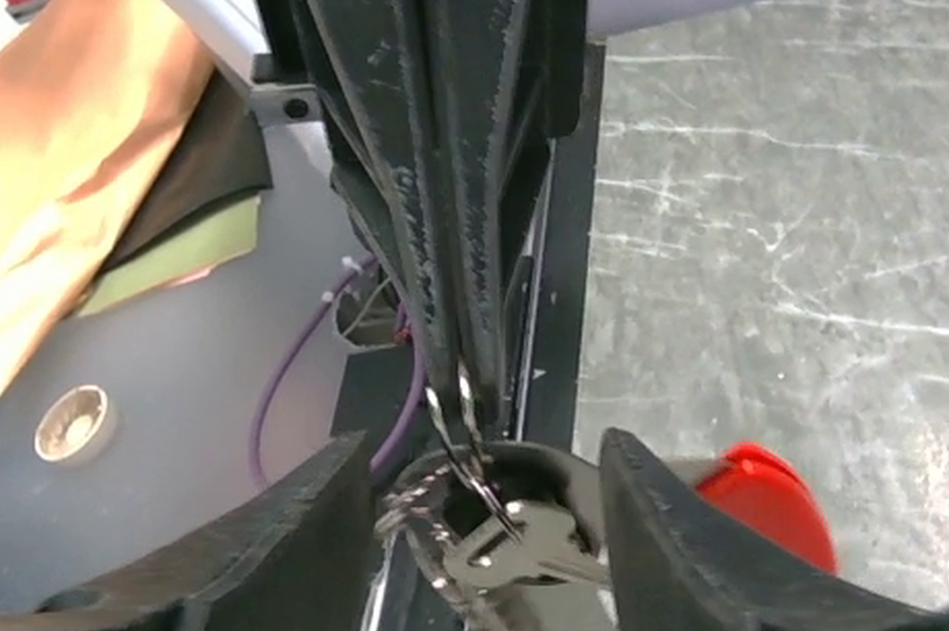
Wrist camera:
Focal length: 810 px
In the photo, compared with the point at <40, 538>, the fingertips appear higher.
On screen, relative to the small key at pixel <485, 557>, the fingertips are higher.
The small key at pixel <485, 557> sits 2.5 centimeters from the gripper's fingertips.
